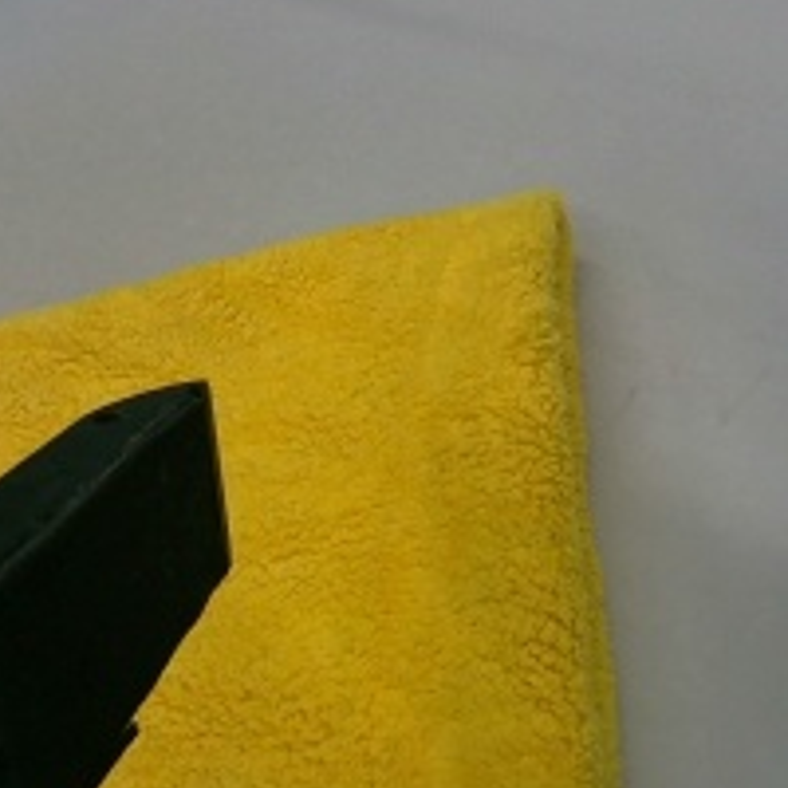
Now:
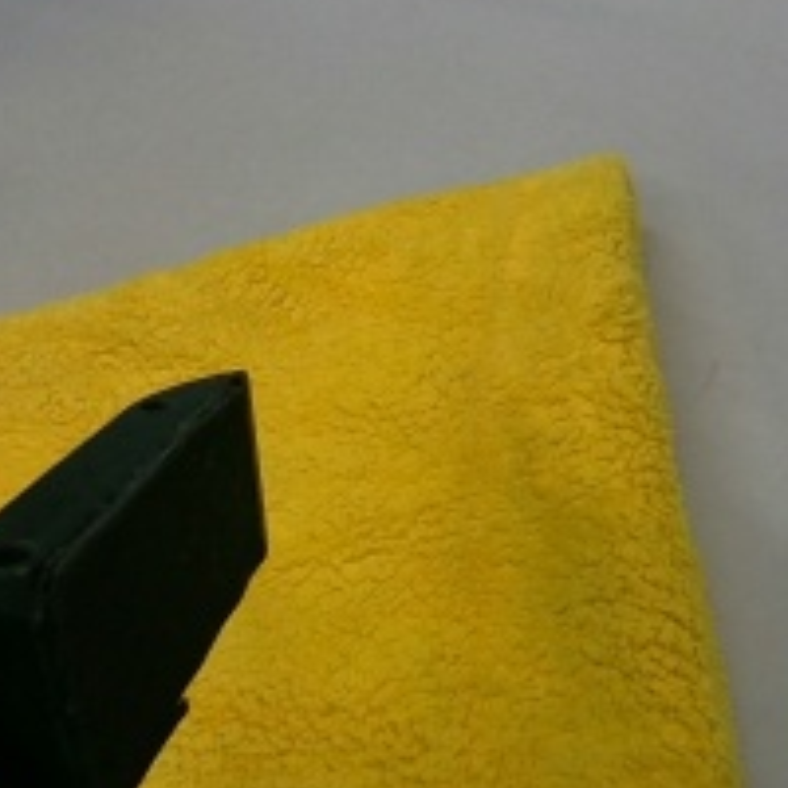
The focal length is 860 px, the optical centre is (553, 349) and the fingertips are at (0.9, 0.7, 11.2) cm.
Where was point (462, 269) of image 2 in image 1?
[400, 293]
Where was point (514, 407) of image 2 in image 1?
[433, 422]
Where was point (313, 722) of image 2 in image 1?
[230, 708]
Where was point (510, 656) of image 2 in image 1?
[411, 650]
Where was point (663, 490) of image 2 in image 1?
[558, 502]
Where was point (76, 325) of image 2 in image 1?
[43, 334]
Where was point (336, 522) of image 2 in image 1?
[267, 523]
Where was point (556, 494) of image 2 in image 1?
[462, 503]
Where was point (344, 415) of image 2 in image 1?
[283, 425]
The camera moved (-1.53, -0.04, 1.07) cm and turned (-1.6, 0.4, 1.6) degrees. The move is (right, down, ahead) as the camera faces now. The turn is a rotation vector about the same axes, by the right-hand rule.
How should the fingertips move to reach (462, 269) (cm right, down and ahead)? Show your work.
In image 1: (400, 293)
Lens distortion: small
Corrected for the turn = (400, 293) rotated by (1.6, -0.4, -1.6) degrees = (392, 273)
Shift in x = 392 - 462 = -70 px
Pixels from centre = 392 - 553 = -161 px
Depth = (focal length * move right - pixels from centre * move ahead) / shift = (860 * (-1.53) - (-161) * 1.07) / (-70) = (-1315.8 - (-172.27)) / (-70) = -1143.53 / (-70) = 16.3 cm
Right of the camera = (x - centre x) * depth / focal length = (462 - 553) * 16.3 / 860 = -1.7 cm
Down from the camera = (y - centre y) * depth / focal length = (269 - 349) * 16.3 / 860 = -1.5 cm
Offset = (right, down, depth) - fingertips = (-1.7, -1.5, 16.3) - (0.9, 0.7, 11.2) = (-2.6, -2.2, 5.1) cm
Between the fingers? no
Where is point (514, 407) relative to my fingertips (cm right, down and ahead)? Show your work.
In image 1: (433, 422)
Lens distortion: small
Corrected for the turn = (433, 422) rotated by (1.6, -0.4, -1.6) degrees = (429, 401)
Shift in x = 429 - 514 = -85 px
Pixels from centre = 429 - 553 = -124 px
Depth = (focal length * move right - pixels from centre * move ahead) / shift = (860 * (-1.53) - (-124) * 1.07) / (-85) = (-1315.8 - (-132.68)) / (-85) = -1183.12 / (-85) = 13.9 cm
Right of the camera = (x - centre x) * depth / focal length = (514 - 553) * 13.9 / 860 = -0.6 cm
Down from the camera = (y - centre y) * depth / focal length = (407 - 349) * 13.9 / 860 = 0.9 cm
Offset = (right, down, depth) - fingertips = (-0.6, 0.9, 13.9) - (0.9, 0.7, 11.2) = (-1.5, 0.2, 2.7) cm
Between the fingers? no
